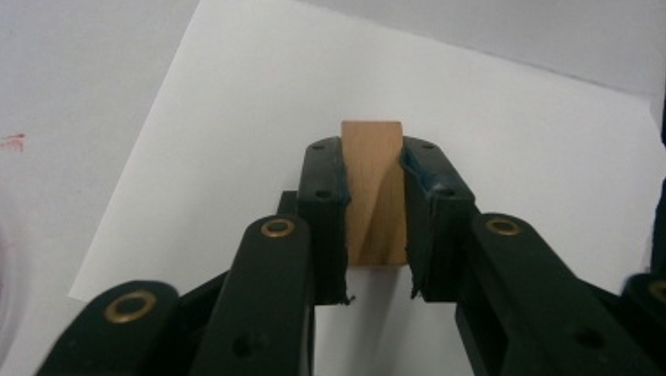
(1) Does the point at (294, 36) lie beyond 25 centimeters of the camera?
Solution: no
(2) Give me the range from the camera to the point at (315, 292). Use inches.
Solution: around 3.3 inches
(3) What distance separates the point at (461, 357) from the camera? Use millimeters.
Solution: around 103 millimeters
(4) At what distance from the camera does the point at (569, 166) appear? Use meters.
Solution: around 0.116 meters
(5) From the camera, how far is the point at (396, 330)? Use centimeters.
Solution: around 10.6 centimeters
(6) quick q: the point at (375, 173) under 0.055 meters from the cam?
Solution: no
